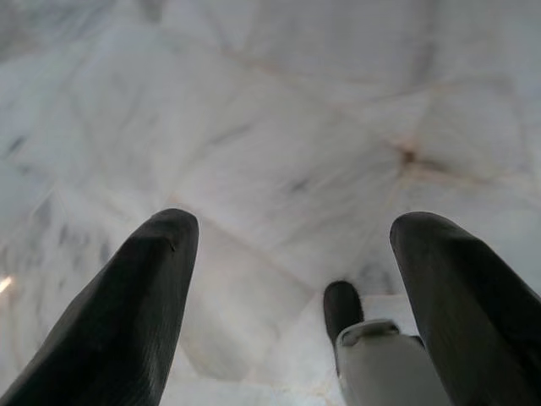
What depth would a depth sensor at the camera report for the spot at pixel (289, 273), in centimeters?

64.7cm.

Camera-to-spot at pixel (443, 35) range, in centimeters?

81.9cm.

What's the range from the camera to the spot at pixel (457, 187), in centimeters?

64.3cm.

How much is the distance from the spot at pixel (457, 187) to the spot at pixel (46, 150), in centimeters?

87.8cm.

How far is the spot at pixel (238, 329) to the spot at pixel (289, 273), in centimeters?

14.2cm.

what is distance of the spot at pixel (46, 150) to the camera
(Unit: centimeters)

77.6cm.

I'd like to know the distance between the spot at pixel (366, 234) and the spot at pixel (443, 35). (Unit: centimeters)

54.6cm.

